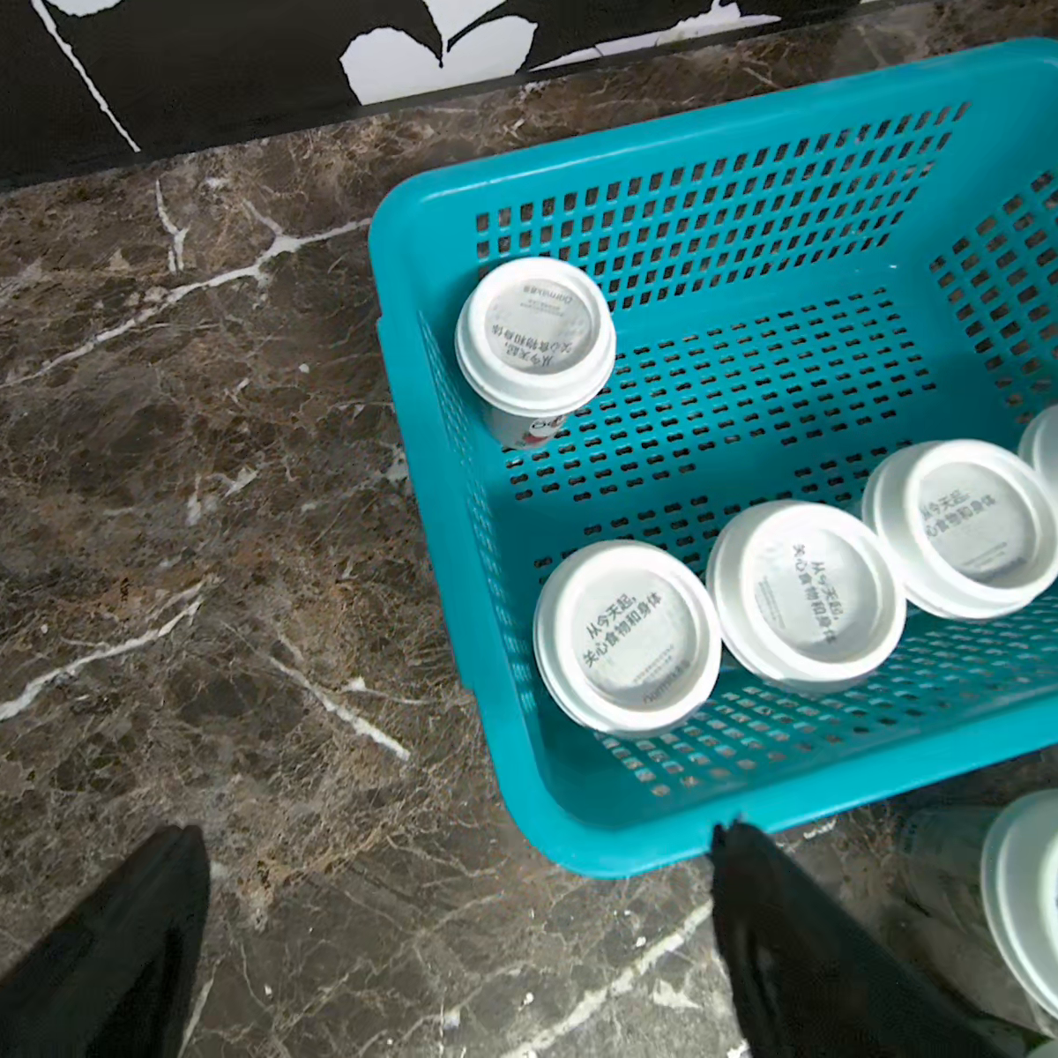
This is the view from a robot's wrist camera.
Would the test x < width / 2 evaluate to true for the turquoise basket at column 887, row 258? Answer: no
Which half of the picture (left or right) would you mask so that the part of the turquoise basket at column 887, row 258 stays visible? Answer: left
